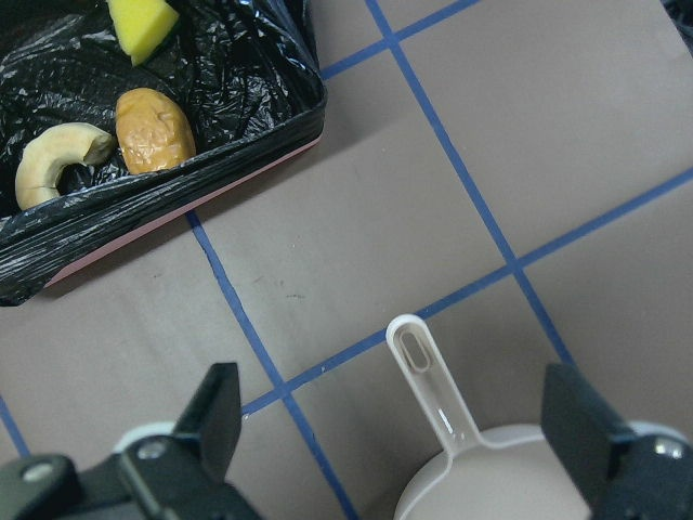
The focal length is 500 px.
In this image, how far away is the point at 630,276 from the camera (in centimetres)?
44.6

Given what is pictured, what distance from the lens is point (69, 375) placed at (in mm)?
440

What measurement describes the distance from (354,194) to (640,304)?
272 mm

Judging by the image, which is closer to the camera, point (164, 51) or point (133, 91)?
point (133, 91)

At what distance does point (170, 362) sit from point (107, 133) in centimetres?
20.1

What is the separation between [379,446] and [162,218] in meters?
0.268

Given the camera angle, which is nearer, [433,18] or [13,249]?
[13,249]

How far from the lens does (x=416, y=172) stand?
45.6 centimetres

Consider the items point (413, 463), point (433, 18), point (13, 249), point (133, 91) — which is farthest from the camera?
point (433, 18)

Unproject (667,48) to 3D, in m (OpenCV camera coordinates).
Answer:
(0.295, -0.196, 0.465)

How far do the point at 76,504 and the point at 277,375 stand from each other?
1.160 feet

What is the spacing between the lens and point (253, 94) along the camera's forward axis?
43.9 centimetres

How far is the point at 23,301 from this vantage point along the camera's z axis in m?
0.413

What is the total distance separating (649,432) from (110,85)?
18.91 inches

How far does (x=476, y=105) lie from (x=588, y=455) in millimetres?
401

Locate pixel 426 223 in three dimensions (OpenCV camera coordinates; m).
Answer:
(0.067, -0.031, 0.451)

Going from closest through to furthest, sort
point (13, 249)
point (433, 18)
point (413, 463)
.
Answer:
point (13, 249)
point (413, 463)
point (433, 18)

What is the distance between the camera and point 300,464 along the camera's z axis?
434mm

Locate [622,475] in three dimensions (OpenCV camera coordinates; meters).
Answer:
(0.050, 0.040, 0.091)

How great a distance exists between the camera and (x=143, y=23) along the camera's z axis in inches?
16.50

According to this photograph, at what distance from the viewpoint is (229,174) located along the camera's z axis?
1.265 feet

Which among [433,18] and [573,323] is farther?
[433,18]

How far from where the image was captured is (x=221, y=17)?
0.430 metres
